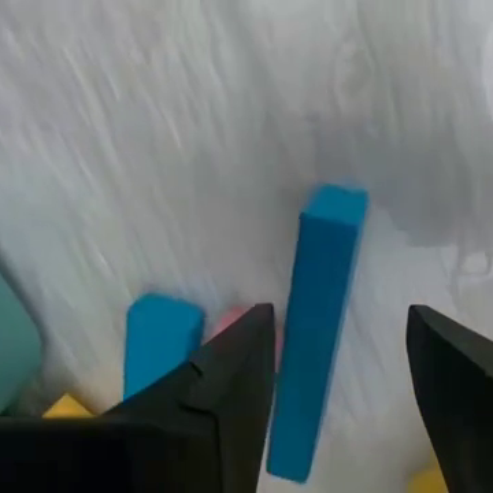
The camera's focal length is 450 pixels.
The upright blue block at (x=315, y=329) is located 1.7cm from the end effector's fingertips.
